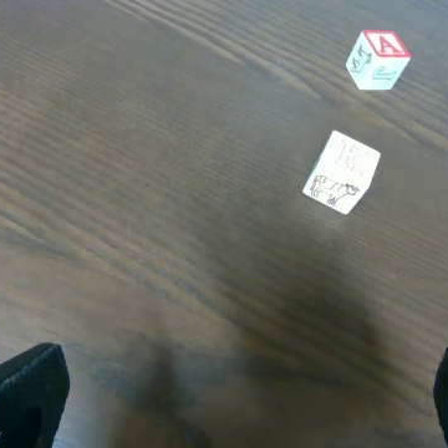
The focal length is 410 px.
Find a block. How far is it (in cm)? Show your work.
Pixel: (340, 179)
Edge pixels: (327, 205), (359, 142)
Size in pixels = sqrt((359 - 327)^2 + (205 - 142)^2) = 71 px
Physical size ≈ 4.0 cm
Distance from the camera = focal length * physical size / size in pixels = 410 * 4.0 / 71 = 23.1 cm
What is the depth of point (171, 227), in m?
0.211
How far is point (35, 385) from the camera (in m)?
0.083
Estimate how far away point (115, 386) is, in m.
0.169
